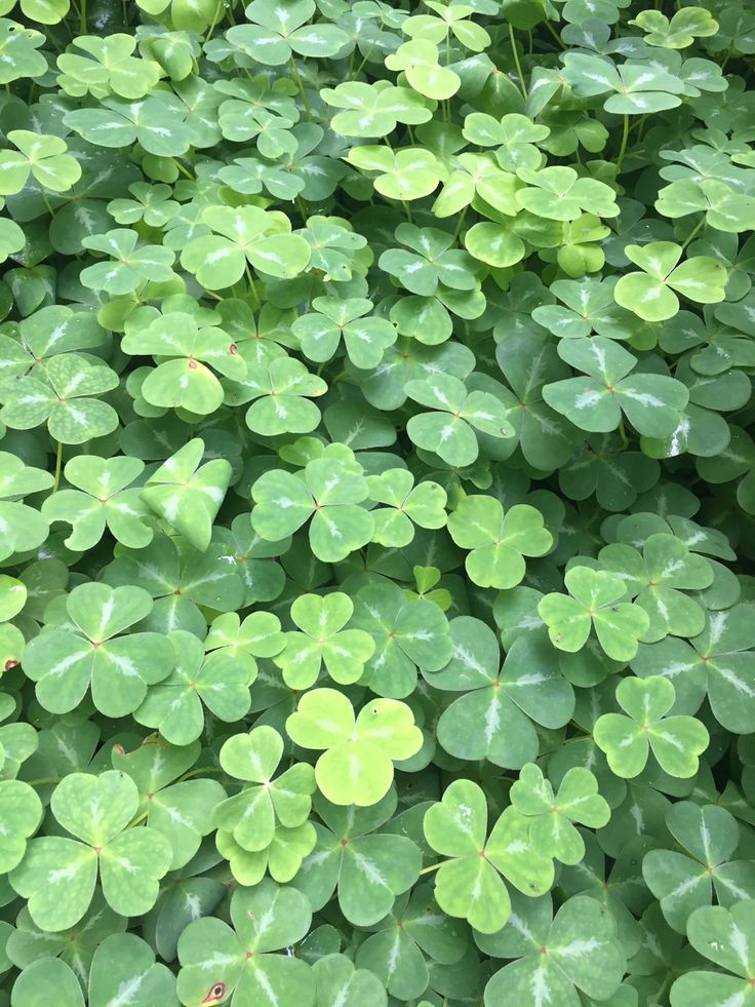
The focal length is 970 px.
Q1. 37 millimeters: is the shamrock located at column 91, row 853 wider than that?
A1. Yes

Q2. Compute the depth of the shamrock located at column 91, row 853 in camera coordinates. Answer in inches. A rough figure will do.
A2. It's roughly 11 inches from the lens.

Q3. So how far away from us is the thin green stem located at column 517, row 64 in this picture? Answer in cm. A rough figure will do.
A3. The thin green stem located at column 517, row 64 sits about 46 centimeters away.

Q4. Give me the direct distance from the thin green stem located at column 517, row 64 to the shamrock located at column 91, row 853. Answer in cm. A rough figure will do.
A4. 38 centimeters

